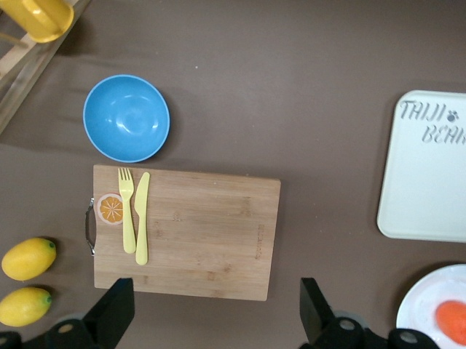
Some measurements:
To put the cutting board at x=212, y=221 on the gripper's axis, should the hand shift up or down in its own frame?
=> down
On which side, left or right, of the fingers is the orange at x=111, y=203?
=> left
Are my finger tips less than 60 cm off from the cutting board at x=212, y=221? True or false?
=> true
